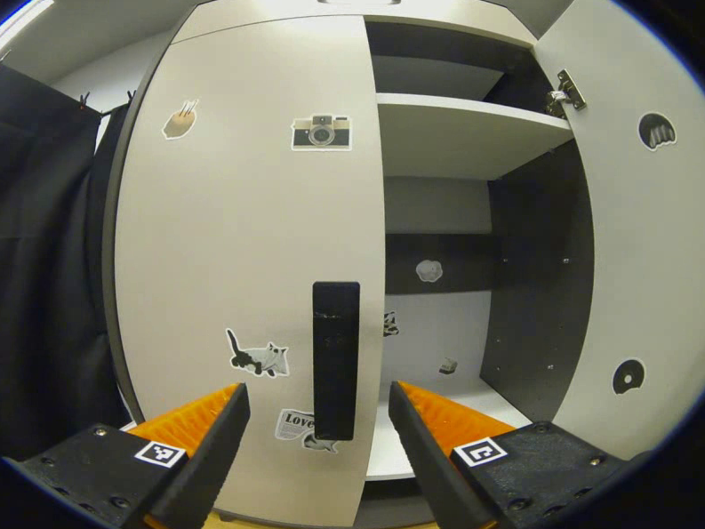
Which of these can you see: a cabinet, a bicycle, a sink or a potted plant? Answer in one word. Cabinet
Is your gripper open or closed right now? My gripper is open, with a wide gap between its two fingers.
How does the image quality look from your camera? The picture is reasonably clear and well lit, with wide-angle distortion and dark corners.
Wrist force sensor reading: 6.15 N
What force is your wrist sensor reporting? 6.15 N
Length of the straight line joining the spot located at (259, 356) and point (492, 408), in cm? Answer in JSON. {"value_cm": 44.2}
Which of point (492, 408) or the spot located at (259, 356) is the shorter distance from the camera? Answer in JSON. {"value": "spot located at (259, 356)"}
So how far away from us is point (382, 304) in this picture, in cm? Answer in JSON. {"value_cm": 22.9}
